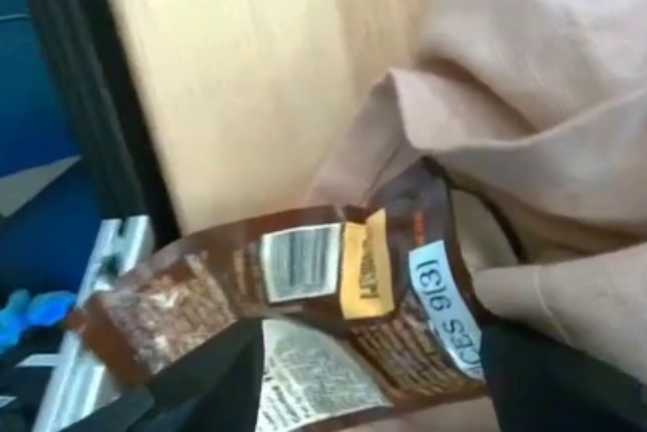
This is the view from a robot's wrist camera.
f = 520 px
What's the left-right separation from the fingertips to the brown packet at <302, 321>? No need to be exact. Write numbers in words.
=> nineteen millimetres to the left
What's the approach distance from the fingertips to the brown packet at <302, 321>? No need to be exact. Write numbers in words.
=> thirty-one millimetres
